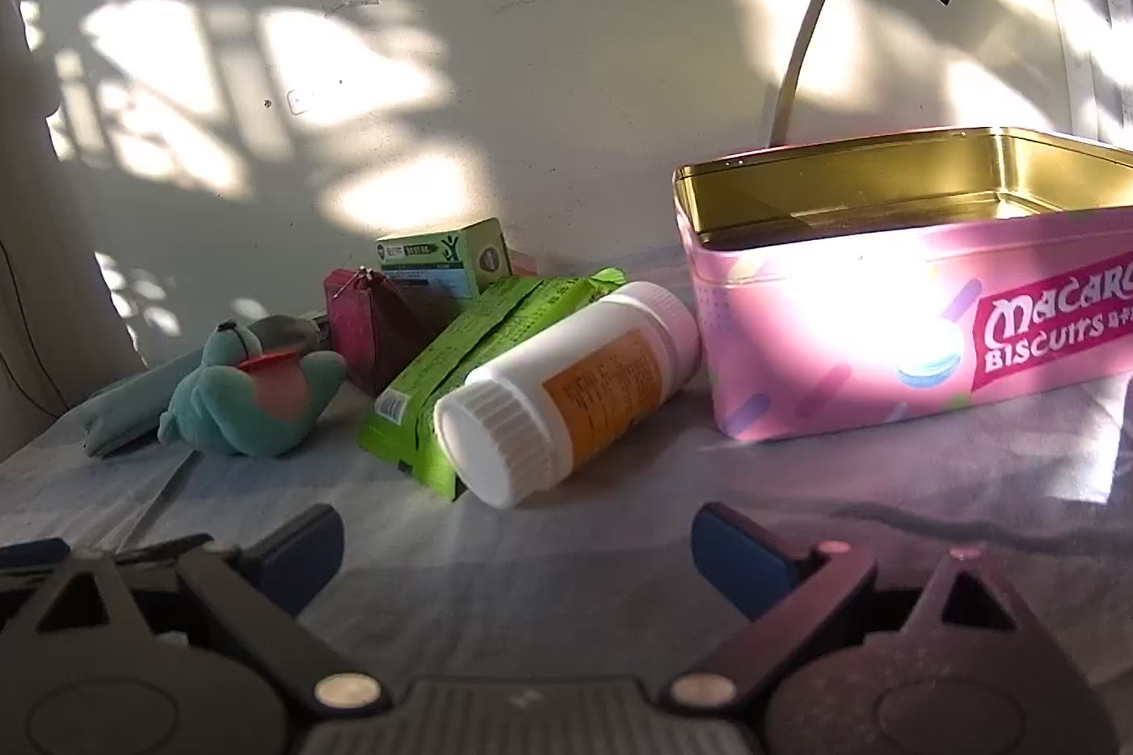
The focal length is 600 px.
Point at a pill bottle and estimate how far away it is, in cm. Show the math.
Pixel: (558, 398)
Edges: (539, 333), (605, 447)
Span in the image = sqrt((605 - 539)**2 + (447 - 333)**2) = 132 px
Actual span ~ 4.9 cm
Distance from the camera = focal length * actual span / span in the image = 600 * 4.9 / 132 = 22.3 cm
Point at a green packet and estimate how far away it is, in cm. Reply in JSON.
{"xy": [517, 307], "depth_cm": 28.7}
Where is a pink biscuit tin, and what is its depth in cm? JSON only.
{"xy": [890, 278], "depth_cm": 17.3}
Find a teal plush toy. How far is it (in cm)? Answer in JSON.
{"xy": [248, 402], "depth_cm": 28.1}
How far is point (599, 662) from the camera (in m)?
0.15
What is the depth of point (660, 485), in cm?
20.8
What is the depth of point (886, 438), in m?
0.19
